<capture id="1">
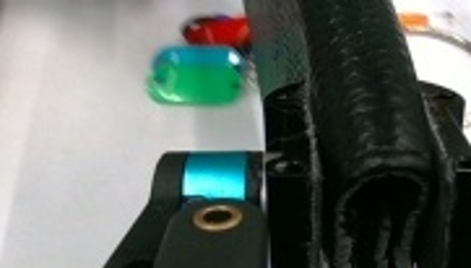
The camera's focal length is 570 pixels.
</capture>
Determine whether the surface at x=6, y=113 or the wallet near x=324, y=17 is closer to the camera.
It looks like the wallet near x=324, y=17 is nearer.

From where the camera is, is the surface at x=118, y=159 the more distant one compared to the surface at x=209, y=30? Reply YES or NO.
NO

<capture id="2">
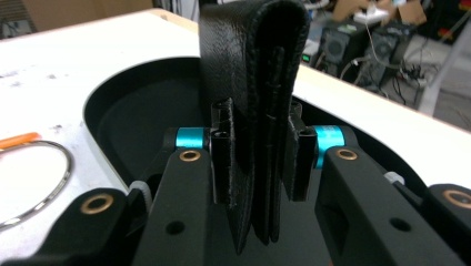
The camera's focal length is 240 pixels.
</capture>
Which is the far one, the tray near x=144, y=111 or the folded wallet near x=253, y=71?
The tray is further away.

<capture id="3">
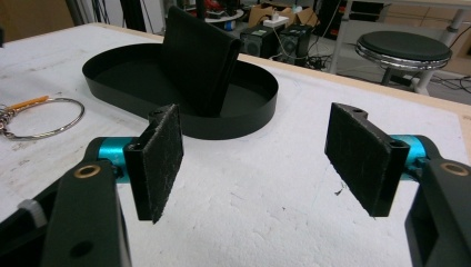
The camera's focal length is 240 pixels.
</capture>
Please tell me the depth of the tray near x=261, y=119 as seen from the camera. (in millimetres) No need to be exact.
274 millimeters from the camera.

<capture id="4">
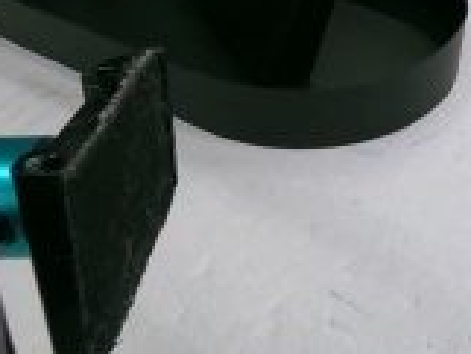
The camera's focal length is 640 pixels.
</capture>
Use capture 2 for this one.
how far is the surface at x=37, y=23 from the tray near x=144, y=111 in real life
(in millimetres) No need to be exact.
Roughly 1730 millimeters.

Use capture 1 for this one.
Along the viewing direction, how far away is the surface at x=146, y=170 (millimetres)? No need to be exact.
Approximately 251 millimeters.

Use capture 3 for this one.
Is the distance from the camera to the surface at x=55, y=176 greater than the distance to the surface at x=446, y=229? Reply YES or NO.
YES

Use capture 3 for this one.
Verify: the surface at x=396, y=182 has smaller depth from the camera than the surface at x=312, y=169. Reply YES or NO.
YES

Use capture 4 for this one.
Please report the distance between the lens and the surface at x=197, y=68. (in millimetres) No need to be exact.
Estimated at 313 millimeters.

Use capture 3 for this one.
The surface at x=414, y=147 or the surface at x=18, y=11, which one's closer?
Going with the surface at x=414, y=147.

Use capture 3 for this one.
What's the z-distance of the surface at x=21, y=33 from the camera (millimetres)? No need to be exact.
About 1575 millimeters.

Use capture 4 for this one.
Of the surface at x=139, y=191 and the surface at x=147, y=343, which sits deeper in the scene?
Probably the surface at x=147, y=343.

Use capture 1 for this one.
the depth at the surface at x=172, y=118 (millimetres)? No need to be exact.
Somewhere near 277 millimeters.

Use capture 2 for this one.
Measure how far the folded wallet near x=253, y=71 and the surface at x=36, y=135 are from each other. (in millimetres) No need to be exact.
roughly 234 millimeters

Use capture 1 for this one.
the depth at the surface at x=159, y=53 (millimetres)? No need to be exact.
The surface at x=159, y=53 sits about 298 millimeters away.

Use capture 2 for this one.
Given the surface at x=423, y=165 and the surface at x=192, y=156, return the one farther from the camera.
That's the surface at x=423, y=165.

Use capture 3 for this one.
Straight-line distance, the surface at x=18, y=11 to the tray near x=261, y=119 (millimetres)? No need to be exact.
That's roughly 2029 millimeters.

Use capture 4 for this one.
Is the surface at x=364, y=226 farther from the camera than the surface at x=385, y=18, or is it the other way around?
My answer is the surface at x=385, y=18.

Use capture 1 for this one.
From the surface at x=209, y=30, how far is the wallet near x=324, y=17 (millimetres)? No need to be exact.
My estimate is 199 millimeters.

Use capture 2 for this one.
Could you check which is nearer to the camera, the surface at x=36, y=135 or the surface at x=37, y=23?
The surface at x=36, y=135.

